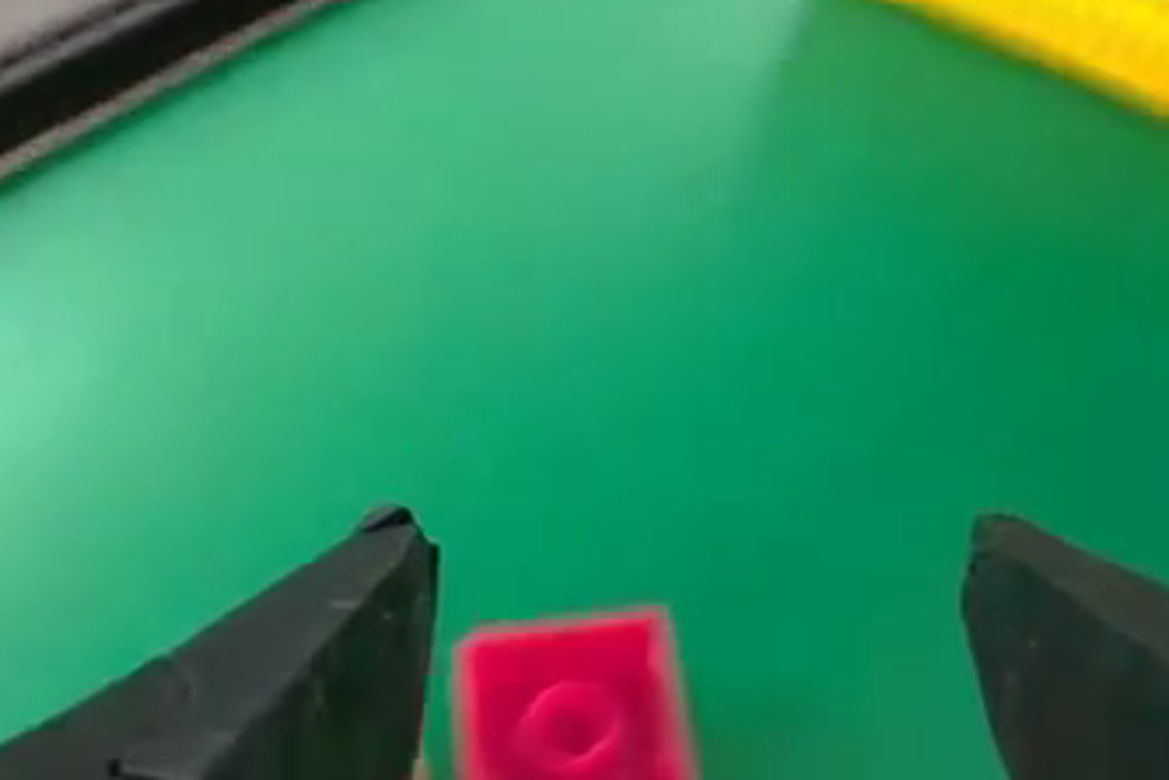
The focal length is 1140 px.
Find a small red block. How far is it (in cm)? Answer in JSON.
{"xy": [572, 739], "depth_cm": 18.0}
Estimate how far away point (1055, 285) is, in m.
0.267
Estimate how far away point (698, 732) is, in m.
0.200
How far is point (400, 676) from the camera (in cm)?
9.3
